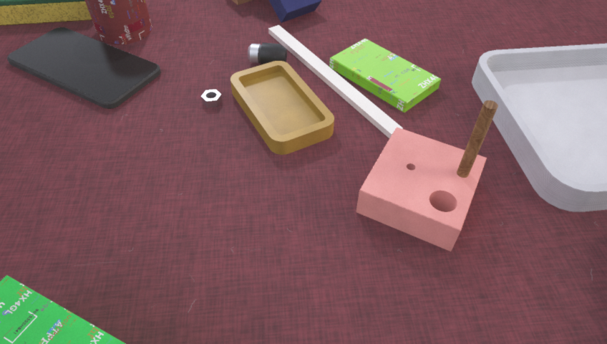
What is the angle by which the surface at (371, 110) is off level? 1 deg
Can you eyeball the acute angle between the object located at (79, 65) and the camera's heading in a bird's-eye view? 61 deg
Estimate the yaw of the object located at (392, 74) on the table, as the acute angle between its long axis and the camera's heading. 44 deg
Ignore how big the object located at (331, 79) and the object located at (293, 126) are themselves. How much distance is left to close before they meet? 1in
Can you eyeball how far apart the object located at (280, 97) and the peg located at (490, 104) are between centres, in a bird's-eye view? 7in
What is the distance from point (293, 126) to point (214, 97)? 4in
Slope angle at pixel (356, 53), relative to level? 0 deg
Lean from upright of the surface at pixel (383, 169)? 90 deg
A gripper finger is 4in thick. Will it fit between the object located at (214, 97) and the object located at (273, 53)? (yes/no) No
